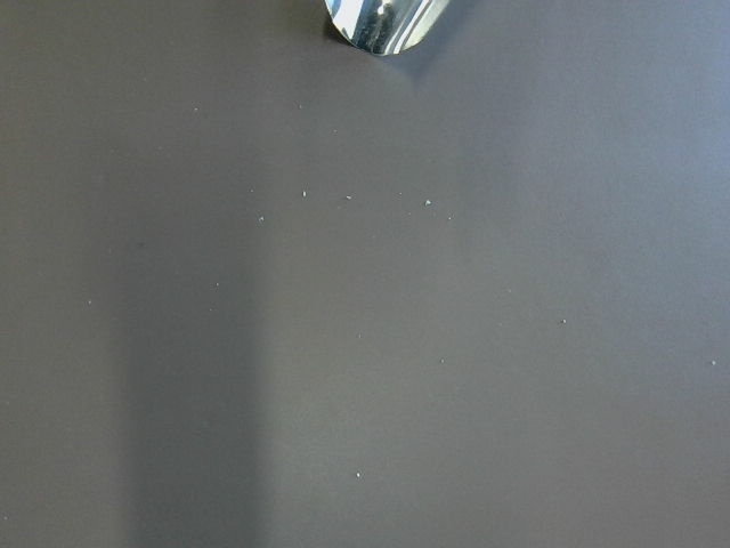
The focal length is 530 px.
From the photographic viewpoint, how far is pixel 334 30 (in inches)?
13.38

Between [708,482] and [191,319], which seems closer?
[191,319]

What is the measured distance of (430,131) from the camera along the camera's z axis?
34.7 cm

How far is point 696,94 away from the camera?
352mm

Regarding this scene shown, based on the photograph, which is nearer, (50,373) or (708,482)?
(50,373)

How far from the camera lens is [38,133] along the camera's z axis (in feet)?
1.103

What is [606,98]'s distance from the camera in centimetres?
35.0

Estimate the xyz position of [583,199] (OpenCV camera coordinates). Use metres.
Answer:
(0.145, -0.049, 0.354)

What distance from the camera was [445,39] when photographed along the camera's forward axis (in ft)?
1.126

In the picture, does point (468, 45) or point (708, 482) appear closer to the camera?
point (468, 45)

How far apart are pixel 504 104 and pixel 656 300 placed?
0.554 feet

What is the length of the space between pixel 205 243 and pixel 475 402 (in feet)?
0.686

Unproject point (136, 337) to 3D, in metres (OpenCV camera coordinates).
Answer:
(-0.151, 0.043, 0.347)

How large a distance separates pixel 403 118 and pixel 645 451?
28.3 centimetres

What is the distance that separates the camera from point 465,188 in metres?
0.350

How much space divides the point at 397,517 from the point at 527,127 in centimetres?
27.8

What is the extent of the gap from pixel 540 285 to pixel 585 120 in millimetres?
114

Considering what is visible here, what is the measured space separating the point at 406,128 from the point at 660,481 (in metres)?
0.302

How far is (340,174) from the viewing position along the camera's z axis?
1.135 feet

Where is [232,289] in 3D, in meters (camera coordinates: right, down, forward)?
(-0.089, 0.011, 0.348)

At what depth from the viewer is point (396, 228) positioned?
1.147 feet
